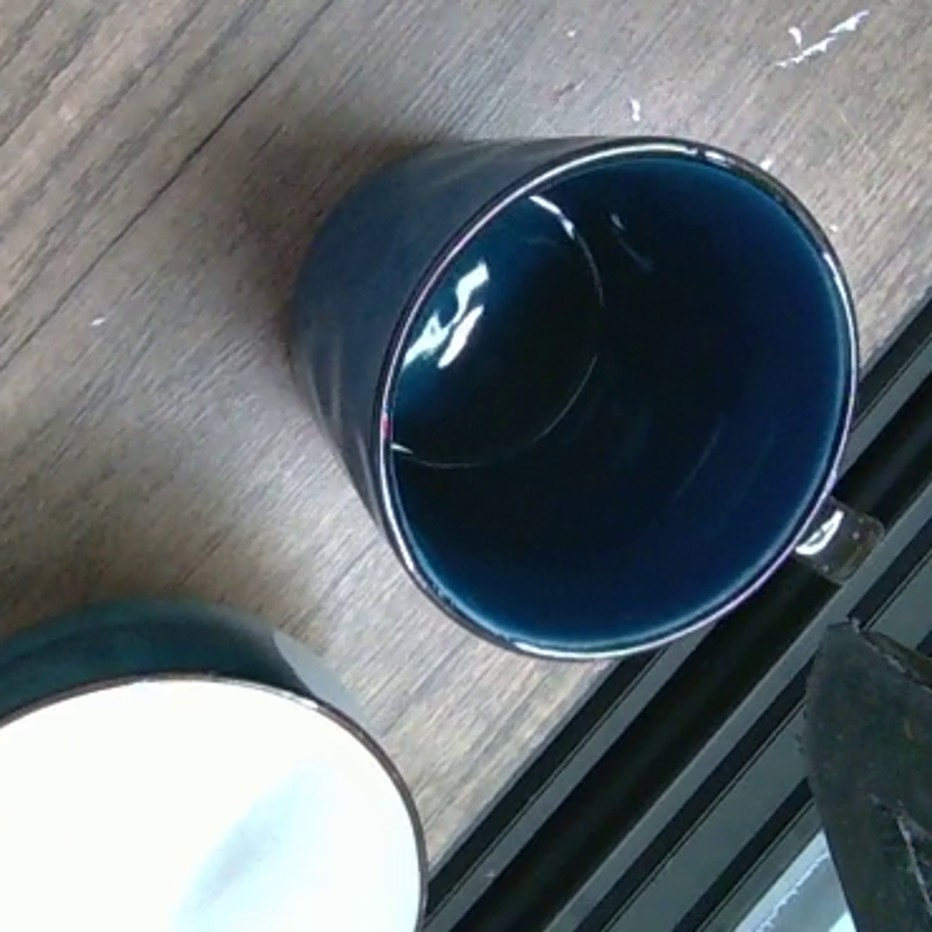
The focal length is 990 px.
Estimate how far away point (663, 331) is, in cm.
21.2
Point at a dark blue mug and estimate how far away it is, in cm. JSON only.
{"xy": [575, 353], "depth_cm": 23.9}
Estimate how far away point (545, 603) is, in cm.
17.9
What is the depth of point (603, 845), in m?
0.29
